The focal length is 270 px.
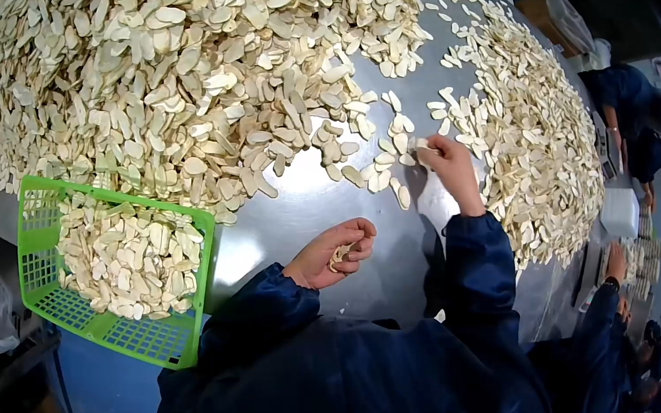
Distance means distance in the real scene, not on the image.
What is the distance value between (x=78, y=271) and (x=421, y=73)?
27.84 inches

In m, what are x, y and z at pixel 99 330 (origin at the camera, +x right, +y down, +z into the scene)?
(-0.333, 0.167, 0.252)

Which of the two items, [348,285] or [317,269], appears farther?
[348,285]

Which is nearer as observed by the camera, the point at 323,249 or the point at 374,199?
the point at 323,249

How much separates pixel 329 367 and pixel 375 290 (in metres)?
0.227

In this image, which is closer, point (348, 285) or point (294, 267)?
point (294, 267)

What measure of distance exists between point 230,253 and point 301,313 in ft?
0.444

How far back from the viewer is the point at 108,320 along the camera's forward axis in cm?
28.2

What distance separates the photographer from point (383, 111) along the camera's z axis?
1.409 feet

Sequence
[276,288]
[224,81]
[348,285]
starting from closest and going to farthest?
1. [224,81]
2. [276,288]
3. [348,285]

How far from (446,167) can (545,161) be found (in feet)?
1.091

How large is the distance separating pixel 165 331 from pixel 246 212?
227mm

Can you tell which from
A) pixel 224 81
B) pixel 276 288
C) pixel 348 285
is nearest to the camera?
pixel 224 81

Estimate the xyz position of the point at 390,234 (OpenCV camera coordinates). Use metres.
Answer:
(0.097, 0.045, 0.431)

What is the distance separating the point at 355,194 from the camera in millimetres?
415

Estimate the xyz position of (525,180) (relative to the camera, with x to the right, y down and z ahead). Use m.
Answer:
(0.408, -0.069, 0.458)

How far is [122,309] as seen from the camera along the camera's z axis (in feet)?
0.954

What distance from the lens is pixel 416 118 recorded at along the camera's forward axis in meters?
0.453

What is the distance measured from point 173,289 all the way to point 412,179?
0.412 meters

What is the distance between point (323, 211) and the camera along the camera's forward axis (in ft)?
1.326

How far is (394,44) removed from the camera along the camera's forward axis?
0.419 meters

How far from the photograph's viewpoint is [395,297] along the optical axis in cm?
43.1

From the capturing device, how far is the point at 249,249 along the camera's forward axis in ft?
1.244
